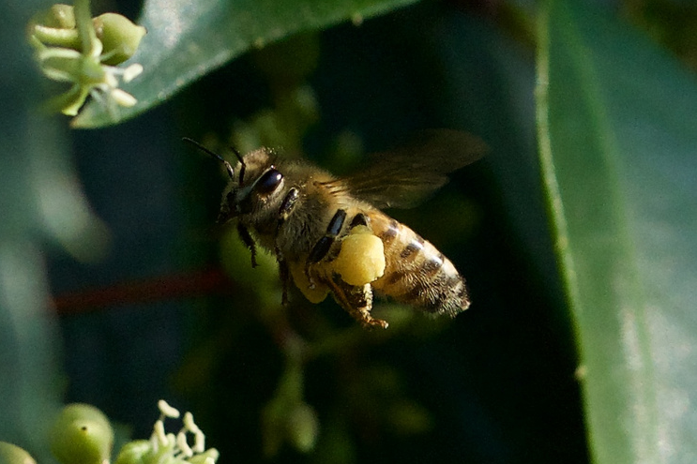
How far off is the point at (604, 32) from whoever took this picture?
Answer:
Depth: 12.2 centimeters.
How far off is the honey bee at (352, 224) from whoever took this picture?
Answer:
Depth: 10.1 centimeters.
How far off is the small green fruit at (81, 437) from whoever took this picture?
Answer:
Depth: 8.6 centimeters.
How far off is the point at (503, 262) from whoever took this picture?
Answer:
Depth: 13.2 centimeters.
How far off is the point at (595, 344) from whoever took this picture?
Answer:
Depth: 10.5 centimeters.
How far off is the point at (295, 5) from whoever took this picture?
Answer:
Depth: 9.6 centimeters.
